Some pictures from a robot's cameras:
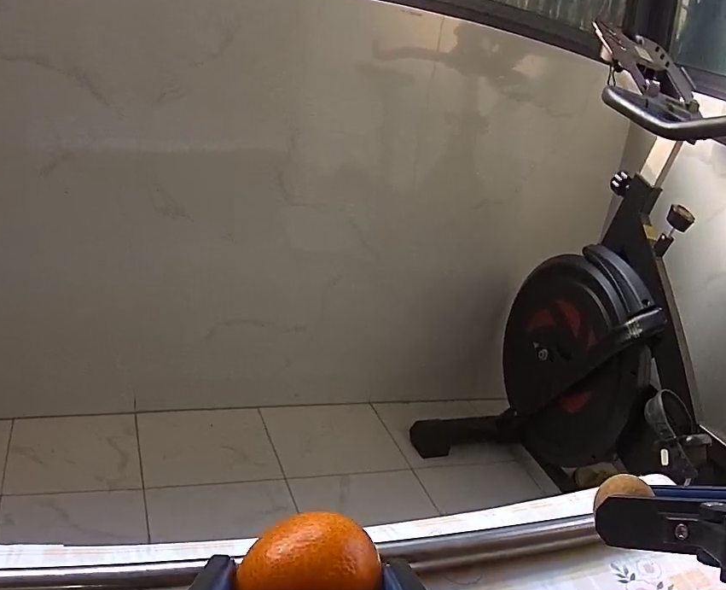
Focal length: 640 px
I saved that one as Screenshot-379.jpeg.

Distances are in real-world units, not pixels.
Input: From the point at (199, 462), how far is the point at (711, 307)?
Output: 1.21 m
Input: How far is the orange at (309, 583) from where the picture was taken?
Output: 0.12 m
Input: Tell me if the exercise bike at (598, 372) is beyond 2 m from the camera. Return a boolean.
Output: False
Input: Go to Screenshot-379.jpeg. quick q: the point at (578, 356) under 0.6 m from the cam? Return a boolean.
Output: False
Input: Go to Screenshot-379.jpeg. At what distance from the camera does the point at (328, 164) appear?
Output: 1.36 m
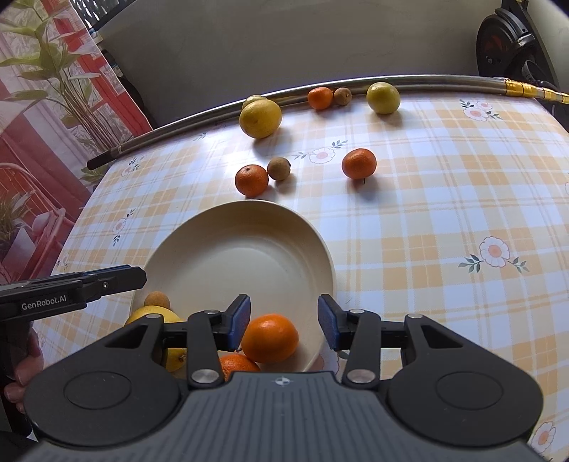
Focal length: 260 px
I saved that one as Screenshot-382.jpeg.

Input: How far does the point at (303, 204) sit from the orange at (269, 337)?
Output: 0.15 m
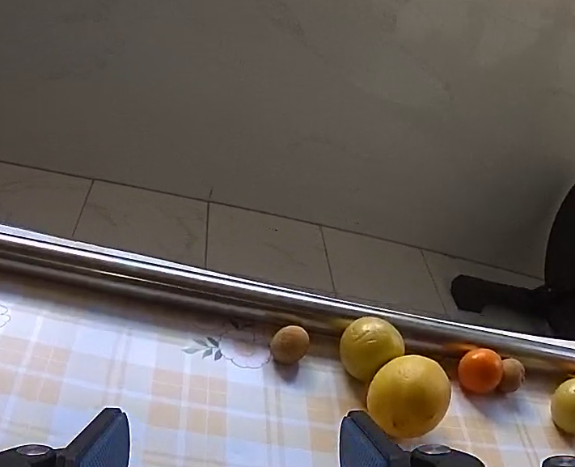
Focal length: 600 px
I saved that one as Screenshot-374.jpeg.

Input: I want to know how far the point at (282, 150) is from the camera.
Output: 1.48 m
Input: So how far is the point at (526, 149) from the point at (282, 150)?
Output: 0.65 m
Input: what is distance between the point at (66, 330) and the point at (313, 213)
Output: 1.22 m
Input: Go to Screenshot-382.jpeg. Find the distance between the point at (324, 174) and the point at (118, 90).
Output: 0.97 m
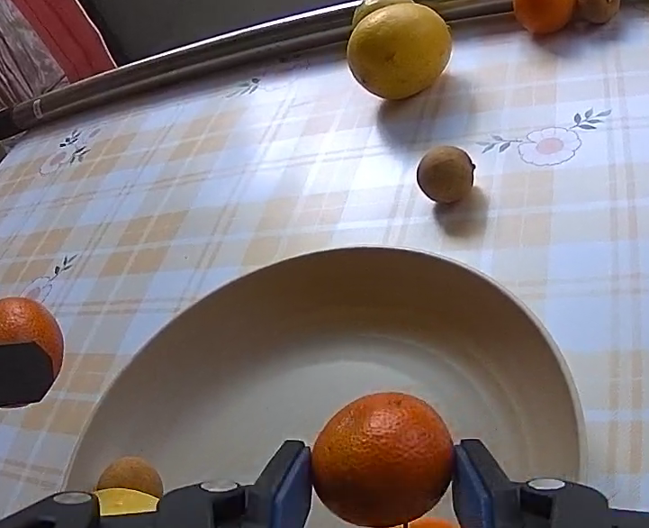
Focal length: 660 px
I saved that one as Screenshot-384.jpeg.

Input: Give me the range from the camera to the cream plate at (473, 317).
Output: 0.24 m
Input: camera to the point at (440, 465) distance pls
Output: 0.13 m
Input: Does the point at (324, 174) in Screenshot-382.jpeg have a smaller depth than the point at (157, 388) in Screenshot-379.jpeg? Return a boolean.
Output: True
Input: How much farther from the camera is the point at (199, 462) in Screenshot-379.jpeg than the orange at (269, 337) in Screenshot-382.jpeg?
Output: 1.16 m
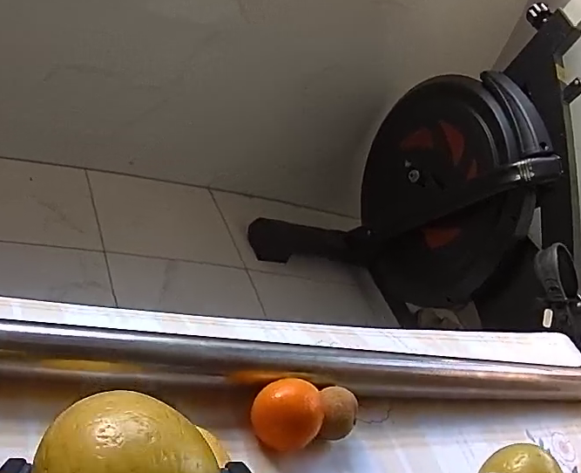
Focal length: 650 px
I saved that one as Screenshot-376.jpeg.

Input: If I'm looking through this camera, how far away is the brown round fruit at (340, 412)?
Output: 0.34 m
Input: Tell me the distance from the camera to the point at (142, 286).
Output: 1.15 m
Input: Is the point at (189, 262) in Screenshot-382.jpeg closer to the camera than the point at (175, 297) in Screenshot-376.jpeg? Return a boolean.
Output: True
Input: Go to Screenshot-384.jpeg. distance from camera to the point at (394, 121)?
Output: 0.38 m
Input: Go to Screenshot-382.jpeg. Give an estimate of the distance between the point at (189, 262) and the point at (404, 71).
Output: 1.43 m
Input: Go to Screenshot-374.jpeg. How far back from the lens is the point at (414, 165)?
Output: 1.53 m
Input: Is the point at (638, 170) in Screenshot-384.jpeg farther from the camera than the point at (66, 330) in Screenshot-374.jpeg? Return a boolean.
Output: False
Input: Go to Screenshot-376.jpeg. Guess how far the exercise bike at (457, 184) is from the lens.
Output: 1.23 m
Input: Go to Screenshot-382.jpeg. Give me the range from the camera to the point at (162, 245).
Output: 0.26 m
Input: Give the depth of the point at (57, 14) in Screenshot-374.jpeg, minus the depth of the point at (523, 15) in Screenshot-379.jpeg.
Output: -0.22 m
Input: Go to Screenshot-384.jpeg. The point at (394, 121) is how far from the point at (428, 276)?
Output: 0.15 m
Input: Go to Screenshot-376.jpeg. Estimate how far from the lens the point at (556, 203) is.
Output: 1.08 m
